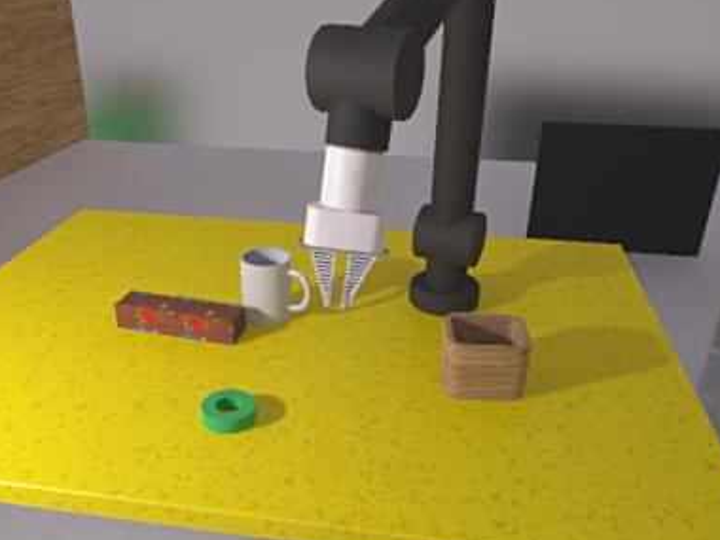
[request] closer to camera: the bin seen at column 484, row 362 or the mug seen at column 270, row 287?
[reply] The bin.
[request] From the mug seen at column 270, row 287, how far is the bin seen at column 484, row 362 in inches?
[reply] 12.8 inches.
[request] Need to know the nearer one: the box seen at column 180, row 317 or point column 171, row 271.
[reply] The box seen at column 180, row 317.
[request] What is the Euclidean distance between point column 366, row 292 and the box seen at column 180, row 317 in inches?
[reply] 12.2 inches.
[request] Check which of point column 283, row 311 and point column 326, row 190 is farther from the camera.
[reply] Point column 283, row 311.
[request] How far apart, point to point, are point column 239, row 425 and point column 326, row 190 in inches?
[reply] 11.5 inches.
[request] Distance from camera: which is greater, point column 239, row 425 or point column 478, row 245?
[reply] Point column 478, row 245.
